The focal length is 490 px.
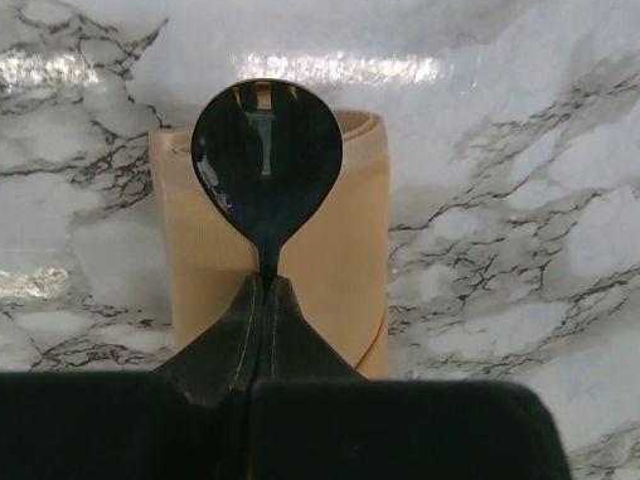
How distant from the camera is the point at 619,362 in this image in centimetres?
26.7

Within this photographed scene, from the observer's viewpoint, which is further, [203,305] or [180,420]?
[203,305]

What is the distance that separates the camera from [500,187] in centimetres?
21.1

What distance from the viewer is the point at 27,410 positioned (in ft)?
0.103

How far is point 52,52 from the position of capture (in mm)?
145

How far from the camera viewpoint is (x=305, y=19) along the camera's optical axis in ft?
0.545

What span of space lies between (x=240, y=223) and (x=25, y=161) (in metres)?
0.077

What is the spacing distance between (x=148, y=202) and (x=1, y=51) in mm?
63

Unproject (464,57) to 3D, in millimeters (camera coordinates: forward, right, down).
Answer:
(188, 55, -69)

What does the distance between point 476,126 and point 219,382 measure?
0.528ft

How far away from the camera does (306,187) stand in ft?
0.449

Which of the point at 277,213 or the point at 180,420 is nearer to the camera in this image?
the point at 180,420

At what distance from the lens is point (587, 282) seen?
0.797 ft

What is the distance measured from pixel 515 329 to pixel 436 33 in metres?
0.139

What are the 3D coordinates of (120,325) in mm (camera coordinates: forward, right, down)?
(178, -74, 32)

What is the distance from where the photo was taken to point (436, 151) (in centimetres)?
19.7

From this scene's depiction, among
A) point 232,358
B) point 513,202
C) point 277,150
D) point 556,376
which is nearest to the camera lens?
point 232,358

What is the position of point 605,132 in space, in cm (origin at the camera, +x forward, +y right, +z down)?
(21.9, 12.4, -4.7)

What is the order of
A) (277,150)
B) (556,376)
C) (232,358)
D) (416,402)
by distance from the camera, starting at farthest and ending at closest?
1. (556,376)
2. (277,150)
3. (232,358)
4. (416,402)

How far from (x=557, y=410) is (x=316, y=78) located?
0.211m

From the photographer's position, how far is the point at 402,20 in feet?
0.580

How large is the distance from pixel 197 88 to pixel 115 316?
8.7 centimetres
